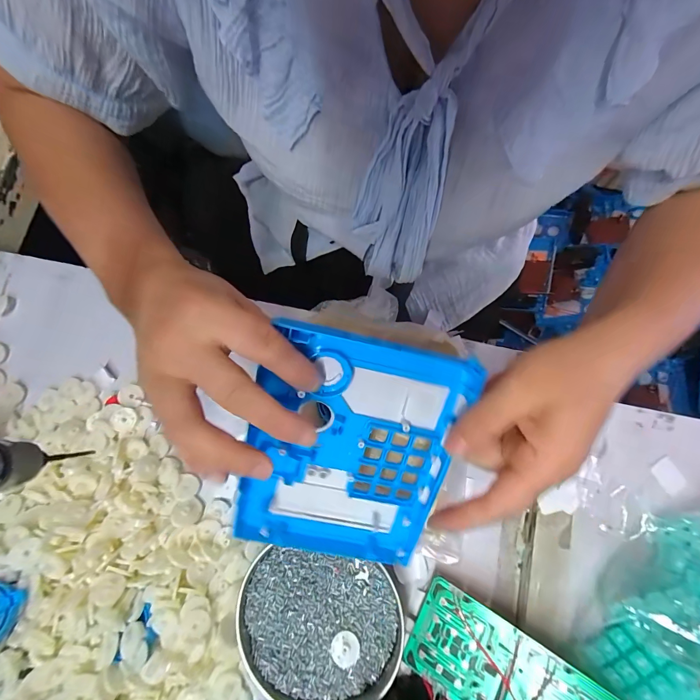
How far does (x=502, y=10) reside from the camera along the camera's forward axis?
0.150 meters

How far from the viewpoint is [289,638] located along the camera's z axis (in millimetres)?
289

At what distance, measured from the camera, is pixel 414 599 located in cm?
30.0

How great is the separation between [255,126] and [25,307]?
1.109ft

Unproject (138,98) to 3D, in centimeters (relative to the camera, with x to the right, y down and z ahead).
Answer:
(-17.1, -20.3, 27.5)

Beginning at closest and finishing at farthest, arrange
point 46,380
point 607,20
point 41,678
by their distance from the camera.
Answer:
point 607,20 → point 41,678 → point 46,380

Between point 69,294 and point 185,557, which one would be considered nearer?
point 185,557

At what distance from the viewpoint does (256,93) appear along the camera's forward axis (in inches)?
8.85

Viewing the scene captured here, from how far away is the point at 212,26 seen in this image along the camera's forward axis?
0.642ft

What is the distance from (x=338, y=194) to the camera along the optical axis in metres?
0.255

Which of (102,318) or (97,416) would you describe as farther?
(102,318)

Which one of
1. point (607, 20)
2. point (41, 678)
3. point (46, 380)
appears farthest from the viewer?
point (46, 380)

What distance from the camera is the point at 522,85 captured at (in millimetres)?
175

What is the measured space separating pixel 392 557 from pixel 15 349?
0.435 m

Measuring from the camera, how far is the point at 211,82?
0.221 metres

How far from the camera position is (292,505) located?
0.811 ft

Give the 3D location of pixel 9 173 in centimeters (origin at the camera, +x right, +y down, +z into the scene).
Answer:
(-40.0, -20.8, 39.9)

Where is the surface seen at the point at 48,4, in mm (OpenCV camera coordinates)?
(-180, -206, 202)

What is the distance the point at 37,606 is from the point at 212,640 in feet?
0.470

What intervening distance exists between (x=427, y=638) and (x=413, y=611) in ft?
0.070

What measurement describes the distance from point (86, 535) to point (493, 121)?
440mm

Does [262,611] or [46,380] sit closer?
[262,611]

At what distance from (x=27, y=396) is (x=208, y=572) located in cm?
25.8
